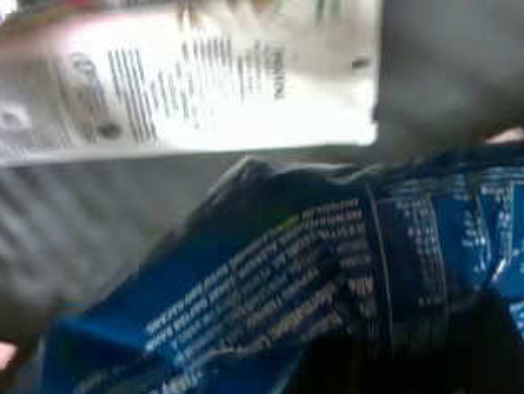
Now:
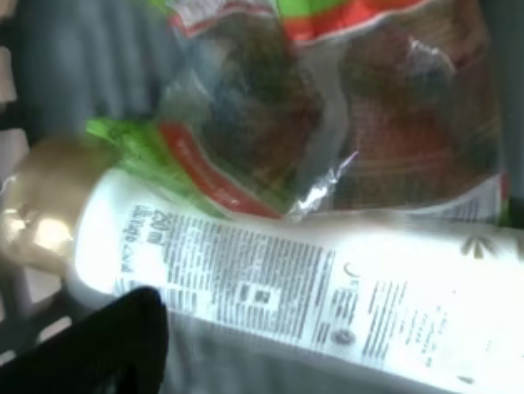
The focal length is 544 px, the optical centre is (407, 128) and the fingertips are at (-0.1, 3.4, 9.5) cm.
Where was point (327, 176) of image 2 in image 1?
out of view
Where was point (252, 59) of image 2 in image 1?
out of view
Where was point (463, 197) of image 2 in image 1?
out of view
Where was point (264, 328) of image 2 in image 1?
[33, 147]
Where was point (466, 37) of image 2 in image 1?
out of view
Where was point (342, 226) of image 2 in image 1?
[52, 27]
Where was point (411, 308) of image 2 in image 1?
[155, 81]
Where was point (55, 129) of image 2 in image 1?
out of view
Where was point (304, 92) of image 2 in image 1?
out of view
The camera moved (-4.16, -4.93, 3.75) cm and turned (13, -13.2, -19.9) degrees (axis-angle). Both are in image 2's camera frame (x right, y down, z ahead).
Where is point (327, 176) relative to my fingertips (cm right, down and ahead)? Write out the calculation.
Same point in image 1: out of view, so can't triangulate
Depth ≈ 15.5 cm
Right of the camera = (x − centre x) × depth ÷ focal length = (327 − 407) × 15.5 ÷ 544 = -2.3 cm
Down from the camera = (y − centre y) × depth ÷ focal length = (176 − 128) × 15.5 ÷ 544 = 1.4 cm
From the fingertips = (right, down, depth) − fingertips = (-2.3, 1.4, 15.5) − (-0.1, 3.4, 9.5) = (-2.2, -2.0, 6.0) cm
Between the fingers? no
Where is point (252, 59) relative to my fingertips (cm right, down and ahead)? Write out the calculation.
Same point in image 1: out of view, so can't triangulate
Depth ≈ 17.0 cm
Right of the camera = (x − centre x) × depth ÷ focal length = (252 − 407) × 17.0 ÷ 544 = -4.8 cm
Down from the camera = (y − centre y) × depth ÷ focal length = (59 − 128) × 17.0 ÷ 544 = -2.2 cm
From the fingertips = (right, down, depth) − fingertips = (-4.8, -2.2, 17.0) − (-0.1, 3.4, 9.5) = (-4.7, -5.6, 7.5) cm
Between the fingers? no
